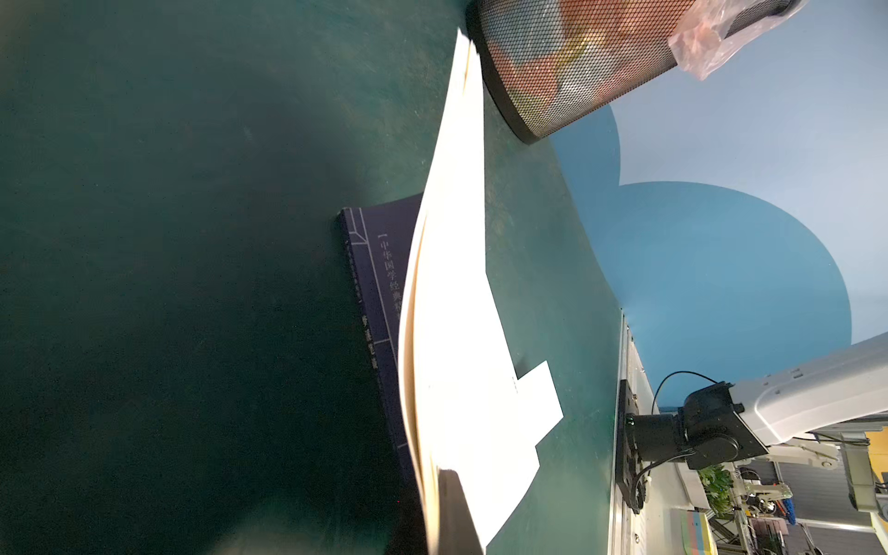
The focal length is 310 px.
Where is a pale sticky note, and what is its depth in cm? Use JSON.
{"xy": [538, 397], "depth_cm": 27.7}
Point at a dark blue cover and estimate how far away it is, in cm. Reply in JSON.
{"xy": [374, 270], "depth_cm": 14.5}
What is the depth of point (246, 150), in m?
0.13
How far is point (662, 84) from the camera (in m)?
0.49
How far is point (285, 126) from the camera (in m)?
0.15
